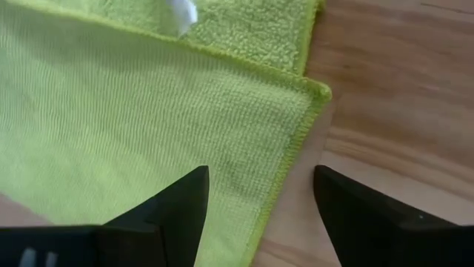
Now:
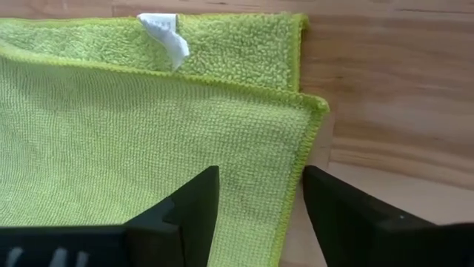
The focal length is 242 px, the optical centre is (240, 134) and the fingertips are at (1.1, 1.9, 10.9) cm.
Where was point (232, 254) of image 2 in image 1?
[215, 226]
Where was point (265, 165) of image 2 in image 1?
[259, 145]
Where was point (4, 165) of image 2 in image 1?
out of view
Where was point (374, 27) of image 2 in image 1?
[390, 18]
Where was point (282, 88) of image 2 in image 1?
[287, 70]
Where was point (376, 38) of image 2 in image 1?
[390, 30]
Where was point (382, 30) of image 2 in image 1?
[398, 23]
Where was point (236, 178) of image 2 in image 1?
[229, 154]
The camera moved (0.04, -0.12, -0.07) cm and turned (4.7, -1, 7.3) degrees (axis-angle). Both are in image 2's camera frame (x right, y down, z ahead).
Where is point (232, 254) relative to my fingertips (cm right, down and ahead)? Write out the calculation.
In image 1: (215, 226)
Lens distortion: small
Corrected for the turn = (215, 226) rotated by (-4.7, 1, -7.3) degrees = (232, 252)
Shift in y = 252 - 254 = -2 px, too small to triangulate
Estimated depth ≈ 12.3 cm
Right of the camera = (x - centre x) × depth / focal length = (232 - 240) × 12.3 / 242 = -0.4 cm
Down from the camera = (y - centre y) × depth / focal length = (254 - 134) × 12.3 / 242 = 6.1 cm
From the fingertips = (right, down, depth) - fingertips = (-0.4, 6.1, 12.3) - (1.1, 1.9, 10.9) = (-1.5, 4.2, 1.4) cm
Between the fingers? no
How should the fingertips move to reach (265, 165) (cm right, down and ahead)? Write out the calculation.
In image 1: (259, 145)
Lens distortion: small
Corrected for the turn = (259, 145) rotated by (-4.7, 1, -7.3) degrees = (266, 162)
Shift in y = 162 - 165 = -3 px, too small to triangulate
Estimated depth ≈ 11.1 cm
Right of the camera = (x - centre x) × depth / focal length = (265 - 240) × 11.1 / 242 = 1.1 cm
Down from the camera = (y - centre y) × depth / focal length = (165 - 134) × 11.1 / 242 = 1.4 cm
From the fingertips = (right, down, depth) - fingertips = (1.1, 1.4, 11.1) - (1.1, 1.9, 10.9) = (0.0, -0.5, 0.2) cm
Between the fingers? yes
